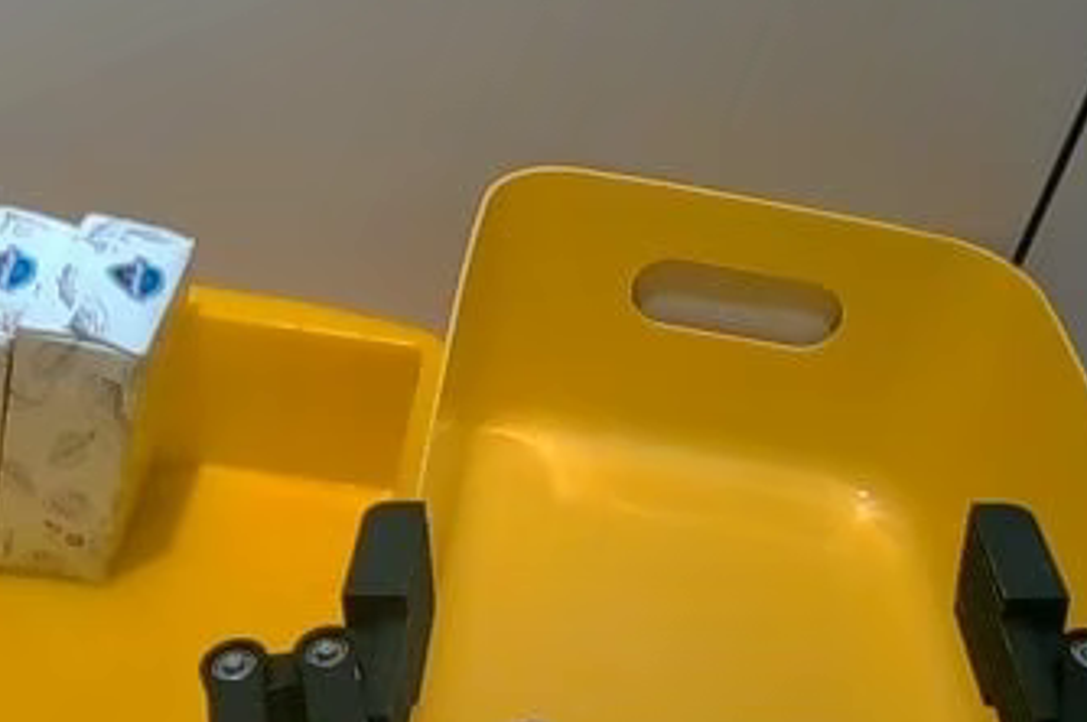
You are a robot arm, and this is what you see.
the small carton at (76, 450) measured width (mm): 37
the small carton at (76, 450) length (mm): 112
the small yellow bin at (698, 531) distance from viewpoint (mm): 489
